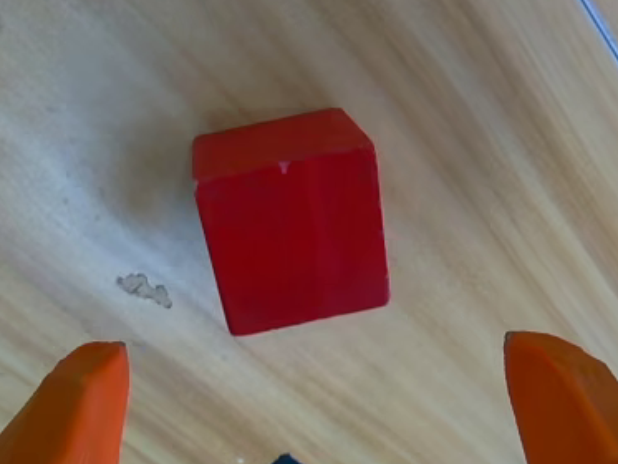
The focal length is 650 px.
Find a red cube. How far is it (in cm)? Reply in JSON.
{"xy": [287, 186], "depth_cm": 14.0}
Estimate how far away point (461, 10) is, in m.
0.164
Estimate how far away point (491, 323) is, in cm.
21.2
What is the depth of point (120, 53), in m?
0.160
